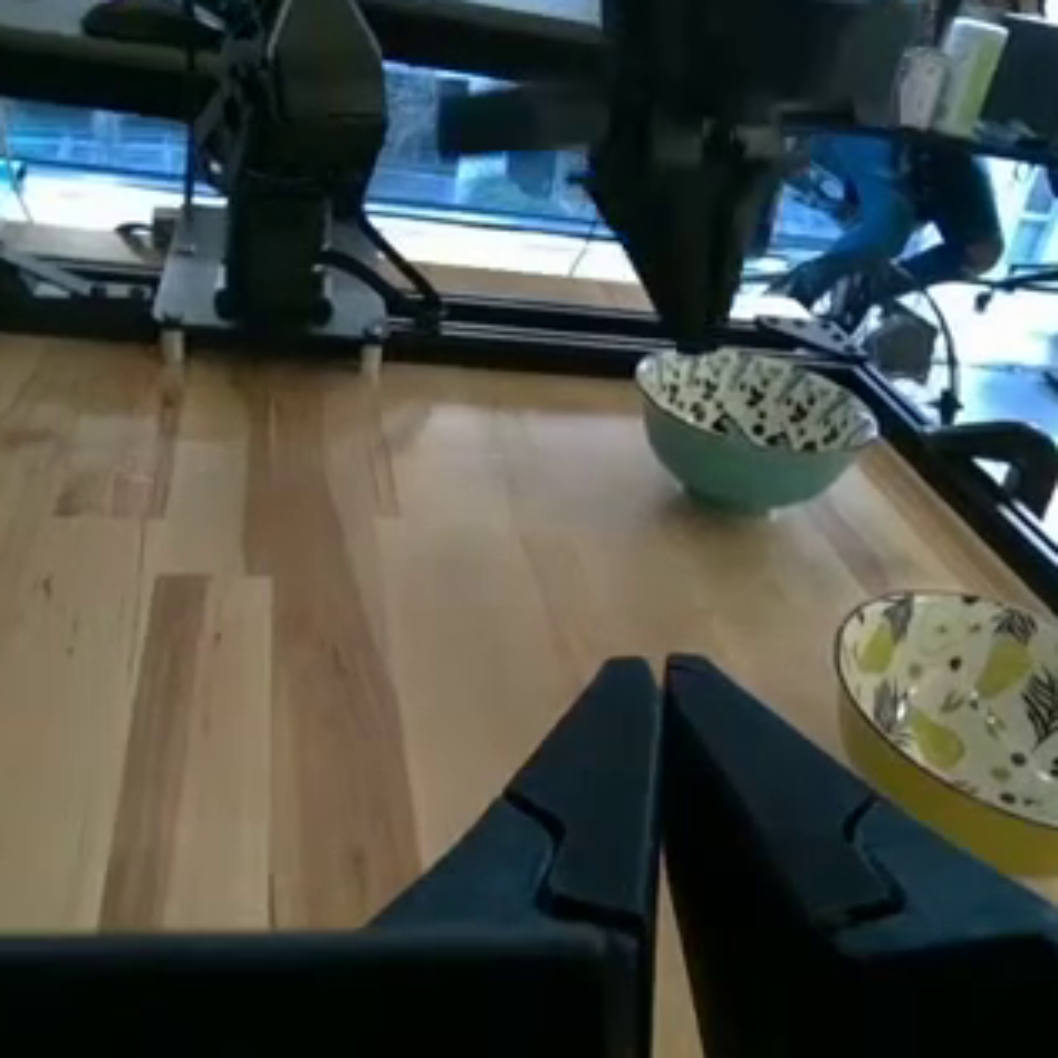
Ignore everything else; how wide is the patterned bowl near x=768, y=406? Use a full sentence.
To grasp the patterned bowl near x=768, y=406, the gripper must open about 4.0 in.
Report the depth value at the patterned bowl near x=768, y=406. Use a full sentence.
Looking through the camera, the patterned bowl near x=768, y=406 is about 23.1 in away.
